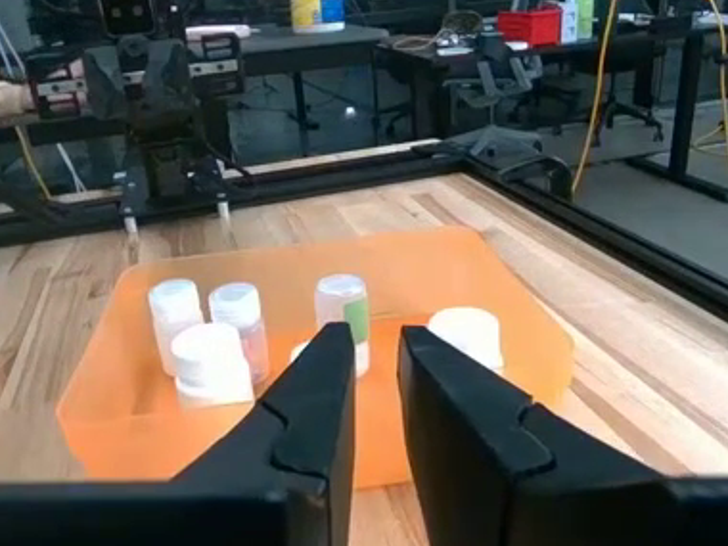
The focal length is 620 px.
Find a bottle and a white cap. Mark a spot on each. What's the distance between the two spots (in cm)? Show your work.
Bottle: at (175, 307), depth: about 38.8 cm
White cap: at (464, 326), depth: about 31.0 cm
Offset across the image: about 16.3 cm
Depth offset = 38.8 - 31.0 = 7.8 cm
Distance = sqrt(offset across the image^2 + depth offset^2) = sqrt(16.3^2 + 7.8^2) = 18.1 cm
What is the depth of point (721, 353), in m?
0.398
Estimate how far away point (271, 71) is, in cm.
127.4
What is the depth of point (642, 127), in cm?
375.6
